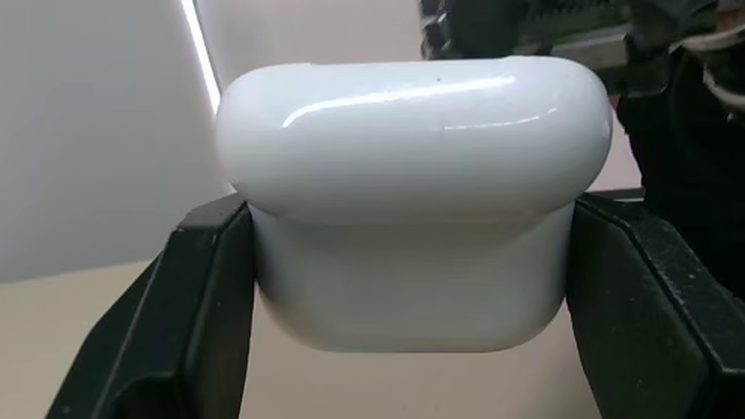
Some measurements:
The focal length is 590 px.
The glossy white case located at x=410, y=188 — how wide is it in reality? about 4.6 cm
Camera-to-glossy white case located at x=410, y=188 range? about 7.7 cm
